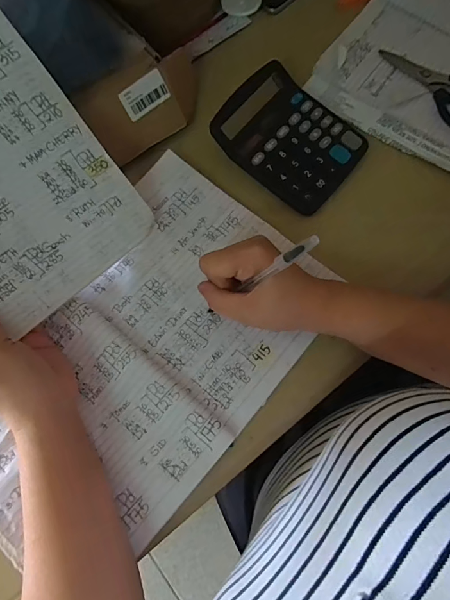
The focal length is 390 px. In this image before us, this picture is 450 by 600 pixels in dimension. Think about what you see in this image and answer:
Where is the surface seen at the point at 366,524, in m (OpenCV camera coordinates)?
(0.075, 0.118, 0.205)

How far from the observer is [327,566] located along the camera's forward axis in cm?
20.8

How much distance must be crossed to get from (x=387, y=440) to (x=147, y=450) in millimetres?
208

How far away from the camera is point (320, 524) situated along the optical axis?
228 mm

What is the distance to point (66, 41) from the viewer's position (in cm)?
34.8

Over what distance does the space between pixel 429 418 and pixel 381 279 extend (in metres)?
0.177

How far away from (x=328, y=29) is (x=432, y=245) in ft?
0.996

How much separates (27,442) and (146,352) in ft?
0.398

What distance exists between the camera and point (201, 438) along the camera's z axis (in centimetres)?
34.1

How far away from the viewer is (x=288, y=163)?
0.413m

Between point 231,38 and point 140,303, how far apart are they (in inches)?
14.07

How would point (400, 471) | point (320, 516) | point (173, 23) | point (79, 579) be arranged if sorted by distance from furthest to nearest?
point (173, 23), point (79, 579), point (320, 516), point (400, 471)

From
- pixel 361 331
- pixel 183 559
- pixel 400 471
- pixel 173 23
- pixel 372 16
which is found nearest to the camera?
pixel 400 471

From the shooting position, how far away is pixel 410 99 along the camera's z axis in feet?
1.452

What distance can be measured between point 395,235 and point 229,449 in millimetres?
263

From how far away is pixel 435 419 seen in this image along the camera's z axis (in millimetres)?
224

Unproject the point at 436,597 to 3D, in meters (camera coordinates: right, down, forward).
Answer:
(0.090, 0.126, 0.166)

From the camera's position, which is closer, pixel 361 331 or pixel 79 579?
pixel 79 579

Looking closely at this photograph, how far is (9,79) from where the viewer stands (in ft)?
1.084

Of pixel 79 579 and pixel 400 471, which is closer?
pixel 400 471

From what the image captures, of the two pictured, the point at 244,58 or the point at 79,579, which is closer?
the point at 79,579

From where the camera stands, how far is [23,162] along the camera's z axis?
34.7cm

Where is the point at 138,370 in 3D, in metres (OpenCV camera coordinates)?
(-0.079, 0.065, 0.357)
